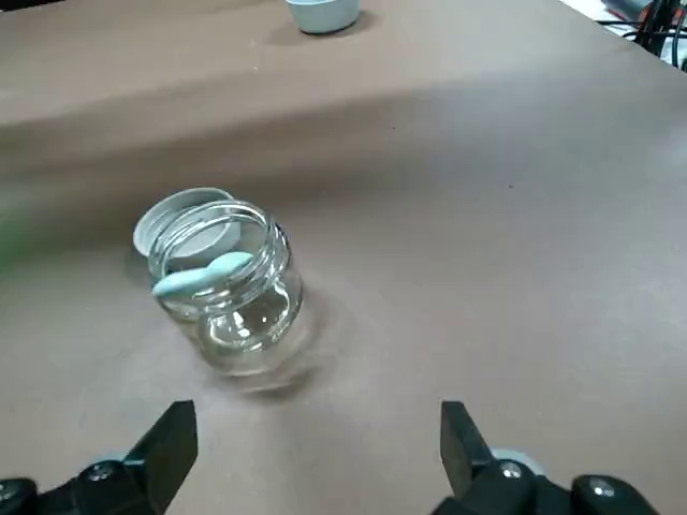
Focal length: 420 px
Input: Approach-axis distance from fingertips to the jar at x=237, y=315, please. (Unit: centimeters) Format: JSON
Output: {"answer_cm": 10.8}
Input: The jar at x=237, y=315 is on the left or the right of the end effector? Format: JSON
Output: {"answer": "left"}
